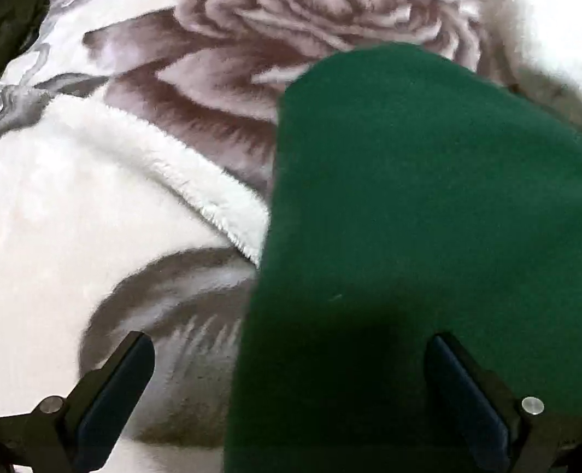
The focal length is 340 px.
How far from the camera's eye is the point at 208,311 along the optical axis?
8.27 inches

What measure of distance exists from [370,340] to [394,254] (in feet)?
0.112

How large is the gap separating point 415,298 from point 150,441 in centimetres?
18.8

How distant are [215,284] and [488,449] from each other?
0.184m

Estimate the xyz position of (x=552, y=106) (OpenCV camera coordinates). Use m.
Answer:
(0.260, -0.128, 0.243)

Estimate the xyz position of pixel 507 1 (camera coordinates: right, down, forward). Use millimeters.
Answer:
(261, -280, 269)

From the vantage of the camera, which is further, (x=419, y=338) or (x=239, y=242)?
(x=239, y=242)

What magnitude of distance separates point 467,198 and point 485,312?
48 millimetres

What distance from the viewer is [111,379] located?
0.259 feet

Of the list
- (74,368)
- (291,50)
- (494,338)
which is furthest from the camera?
(291,50)

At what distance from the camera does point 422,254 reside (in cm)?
12.5

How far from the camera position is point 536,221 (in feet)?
0.398

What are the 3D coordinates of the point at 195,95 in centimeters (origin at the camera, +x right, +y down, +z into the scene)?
(-8.2, -12.1, 26.7)

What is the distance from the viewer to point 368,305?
122 millimetres

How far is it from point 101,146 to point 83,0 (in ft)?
1.237

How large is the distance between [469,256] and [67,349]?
0.835ft

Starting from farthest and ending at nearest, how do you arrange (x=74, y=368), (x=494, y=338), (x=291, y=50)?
(x=291, y=50), (x=74, y=368), (x=494, y=338)

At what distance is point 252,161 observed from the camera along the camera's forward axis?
0.802ft

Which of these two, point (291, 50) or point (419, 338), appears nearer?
point (419, 338)

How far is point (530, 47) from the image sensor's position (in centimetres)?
23.8

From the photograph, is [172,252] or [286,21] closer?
[172,252]

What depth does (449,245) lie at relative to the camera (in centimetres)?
12.4

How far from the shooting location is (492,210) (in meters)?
0.126
